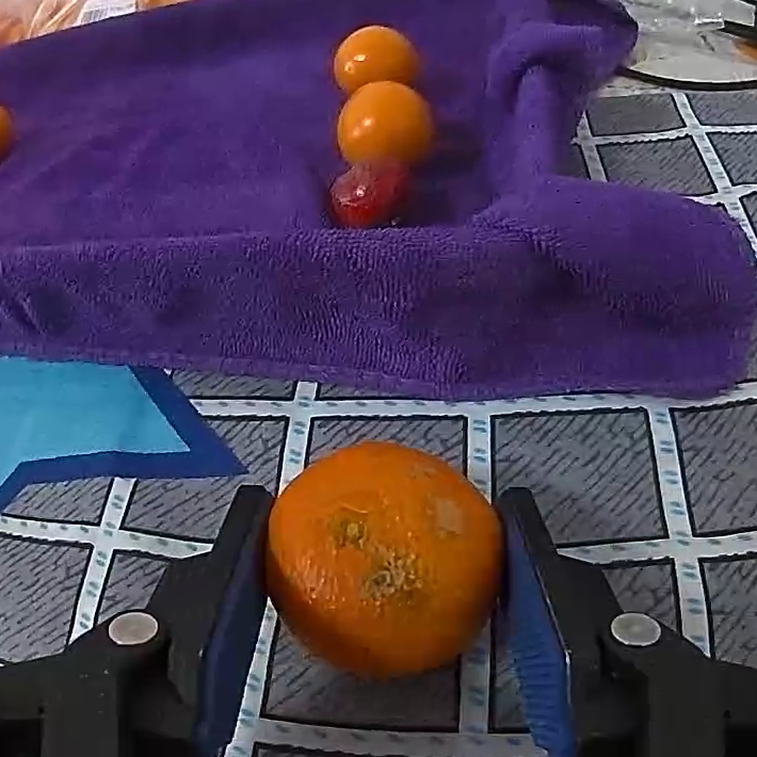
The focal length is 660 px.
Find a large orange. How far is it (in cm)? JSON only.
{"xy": [385, 547], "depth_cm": 9.6}
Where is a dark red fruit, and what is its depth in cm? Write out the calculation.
Pixel: (368, 196)
Edge pixels: (329, 197), (406, 191)
Size in pixels = √((406 − 329)² + (197 − 191)²) = 77 px
Actual size ≈ 2.2 cm
Distance from the camera = focal length × actual size / size in pixels = 660 × 2.2 / 77 = 18.9 cm
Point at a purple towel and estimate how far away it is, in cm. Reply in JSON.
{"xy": [155, 215], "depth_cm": 21.8}
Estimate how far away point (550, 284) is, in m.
0.138
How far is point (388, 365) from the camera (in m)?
0.154
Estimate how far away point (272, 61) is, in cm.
29.4
